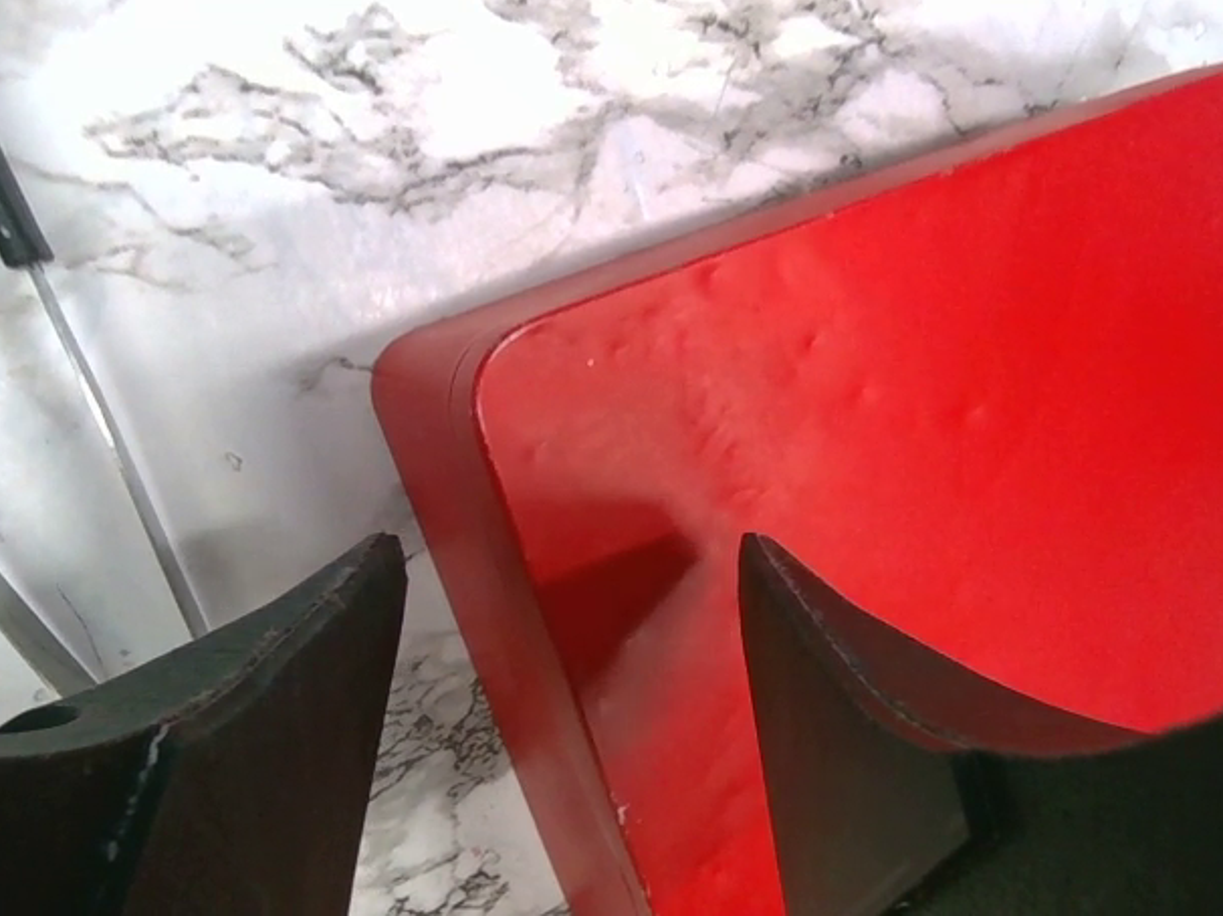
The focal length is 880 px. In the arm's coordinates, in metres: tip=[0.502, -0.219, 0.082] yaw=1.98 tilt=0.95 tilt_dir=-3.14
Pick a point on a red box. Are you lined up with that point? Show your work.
Red box: at (969, 372)
Where the gripper would land if lowered vertically: (569, 552)
Error right in the picture ≈ 0.091 m
Error up in the picture ≈ 0.032 m
Picture right, in the arm's axes = (cos(yaw), sin(yaw)) = (cos(1.98), sin(1.98)) = (-0.398, 0.917)
Picture up, in the arm's axes = (-sin(yaw), cos(yaw)) = (-0.917, -0.398)
Move = error right × picture right + error up × picture up = 0.091 × (-0.398, 0.917) + 0.032 × (-0.917, -0.398) = (-0.066, 0.071) m
New position = tip + move = (0.502, -0.219) + (-0.066, 0.071) = (0.436, -0.148) m
Distance to move = √((-0.066)² + 0.071²) = 0.097 m
Lined up (within 0.02 m)? 0.097 ≥ 0.02, so no
